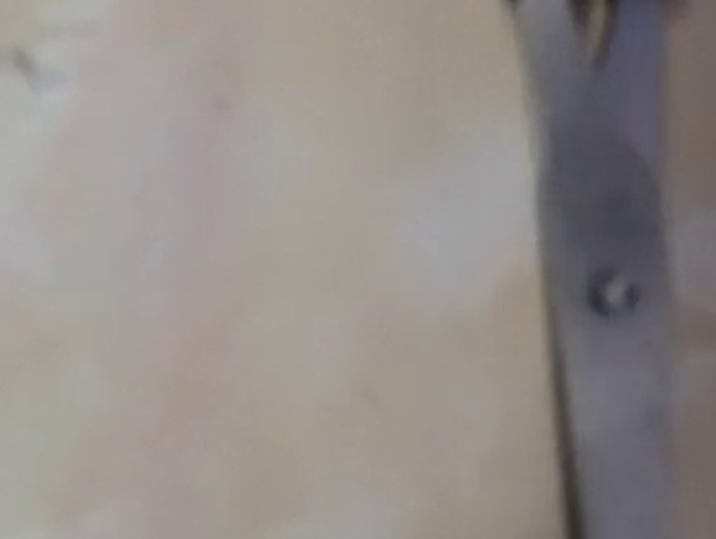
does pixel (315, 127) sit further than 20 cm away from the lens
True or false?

false

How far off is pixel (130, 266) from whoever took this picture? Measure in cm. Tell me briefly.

The range from the camera to pixel (130, 266) is 10.0 cm.

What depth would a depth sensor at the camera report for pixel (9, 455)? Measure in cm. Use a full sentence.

Relative to the camera, pixel (9, 455) sits at a depth of 10.0 cm.

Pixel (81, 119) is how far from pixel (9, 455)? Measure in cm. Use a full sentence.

Taking depth into account, pixel (9, 455) and pixel (81, 119) are 2.6 cm apart.

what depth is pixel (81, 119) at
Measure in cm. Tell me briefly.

The photo places pixel (81, 119) at a depth of 9.8 cm.

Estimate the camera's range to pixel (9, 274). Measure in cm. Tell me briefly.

From the lens, pixel (9, 274) is about 9.8 cm away.

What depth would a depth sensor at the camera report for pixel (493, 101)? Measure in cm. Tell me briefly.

Looking through the camera, pixel (493, 101) is about 10.8 cm away.

